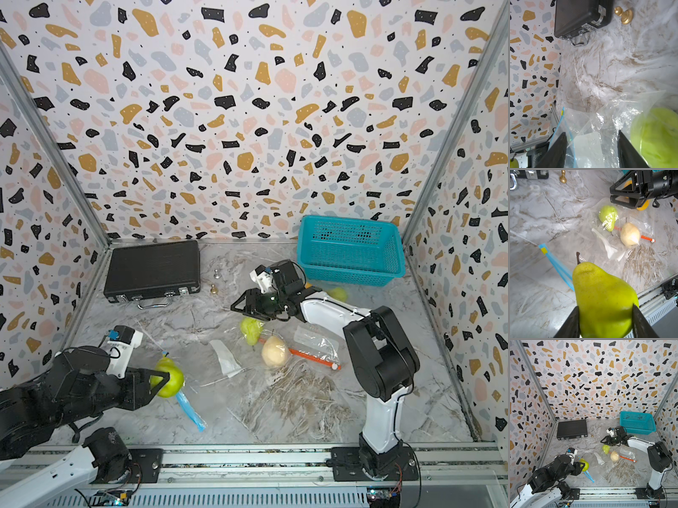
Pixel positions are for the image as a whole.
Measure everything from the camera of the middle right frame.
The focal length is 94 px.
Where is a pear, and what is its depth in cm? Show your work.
Pixel: (601, 286)
Edge pixels: (577, 303), (637, 294)
Span in pixels = √((637 − 577)² + (303 − 294)²) = 61 px
True span ≈ 6.2 cm
Distance = focal length × true span ÷ span in pixels = 94 × 6.2 ÷ 61 = 9.6 cm
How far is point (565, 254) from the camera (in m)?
0.30
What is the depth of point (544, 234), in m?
0.28
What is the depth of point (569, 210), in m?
0.33
